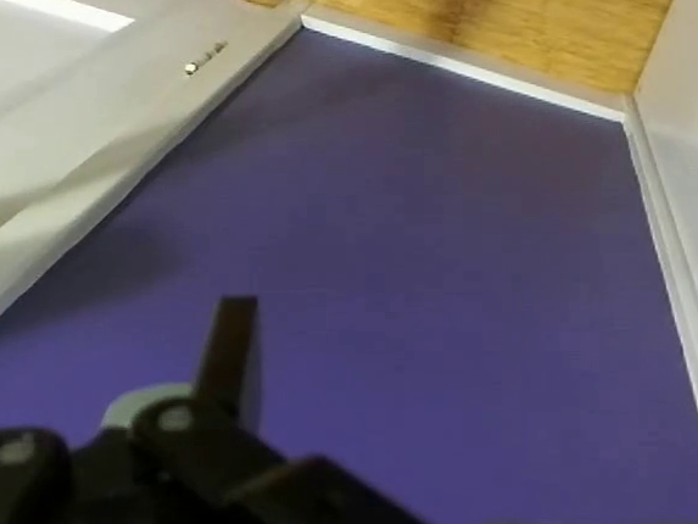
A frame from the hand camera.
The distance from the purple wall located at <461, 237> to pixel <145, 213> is 0.27 m.
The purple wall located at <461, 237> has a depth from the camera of 0.79 m.
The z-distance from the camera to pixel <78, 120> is 0.80 m.
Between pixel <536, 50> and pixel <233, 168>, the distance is 0.58 m.
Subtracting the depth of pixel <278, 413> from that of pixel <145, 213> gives 0.17 m.
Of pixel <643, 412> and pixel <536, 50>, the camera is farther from pixel <536, 50>.
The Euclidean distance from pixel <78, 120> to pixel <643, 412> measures 0.54 m.
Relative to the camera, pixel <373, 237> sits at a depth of 0.75 m.
